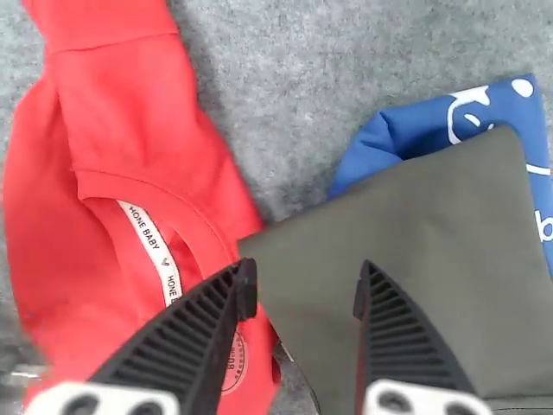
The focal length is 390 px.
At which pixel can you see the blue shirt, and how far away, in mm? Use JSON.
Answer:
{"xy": [449, 121], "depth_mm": 209}

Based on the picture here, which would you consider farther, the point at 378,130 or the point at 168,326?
the point at 378,130

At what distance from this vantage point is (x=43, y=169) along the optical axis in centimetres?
21.7

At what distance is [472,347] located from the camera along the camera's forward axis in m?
0.216

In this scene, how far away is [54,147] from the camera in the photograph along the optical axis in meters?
0.216

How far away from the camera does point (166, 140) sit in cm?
20.5

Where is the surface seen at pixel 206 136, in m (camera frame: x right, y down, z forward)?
(-0.036, -0.037, 0.211)

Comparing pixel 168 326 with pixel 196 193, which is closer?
pixel 168 326

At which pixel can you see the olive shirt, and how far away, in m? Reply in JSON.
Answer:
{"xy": [432, 234], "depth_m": 0.198}

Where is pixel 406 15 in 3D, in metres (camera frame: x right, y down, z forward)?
(0.071, -0.101, 0.211)

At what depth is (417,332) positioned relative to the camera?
95 millimetres

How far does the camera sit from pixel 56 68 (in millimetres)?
193

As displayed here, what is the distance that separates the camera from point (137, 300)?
0.754ft

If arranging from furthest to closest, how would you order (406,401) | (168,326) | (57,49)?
(57,49) → (168,326) → (406,401)

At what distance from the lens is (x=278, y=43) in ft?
0.701

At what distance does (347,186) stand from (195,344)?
0.127 metres

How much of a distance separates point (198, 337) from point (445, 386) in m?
0.055

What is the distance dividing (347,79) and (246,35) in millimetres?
60

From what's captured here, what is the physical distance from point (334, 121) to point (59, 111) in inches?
5.93
